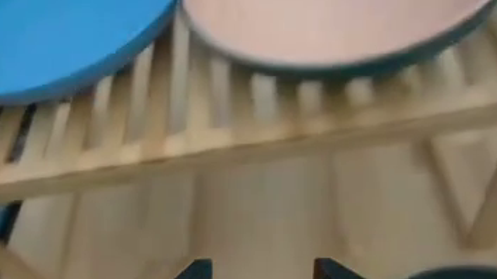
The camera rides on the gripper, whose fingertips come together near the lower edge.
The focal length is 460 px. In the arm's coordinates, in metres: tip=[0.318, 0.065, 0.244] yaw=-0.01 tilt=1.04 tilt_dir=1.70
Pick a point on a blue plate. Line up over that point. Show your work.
Blue plate: pixel (54, 20)
Going straight down, the gripper lands: below the picture
Offset right in the picture ≈ -0.161 m
Offset up in the picture ≈ 0.273 m
Picture right, in the arm's axes = (cos(yaw), sin(yaw)) = (cos(-0.01), sin(-0.01)) = (1.000, -0.010)
Picture up, in the arm's axes = (-sin(yaw), cos(yaw)) = (0.010, 1.000)
Move = offset right × picture right + offset up × picture up = -0.161 × (1.000, -0.010) + 0.273 × (0.010, 1.000) = (-0.158, 0.275) m
New position = tip + move = (0.318, 0.065) + (-0.158, 0.275) = (0.160, 0.340) m
Distance to move = √((-0.158)² + 0.275²) = 0.317 m
Already lined up (within 0.02 m)? 0.317 ≥ 0.02, so no
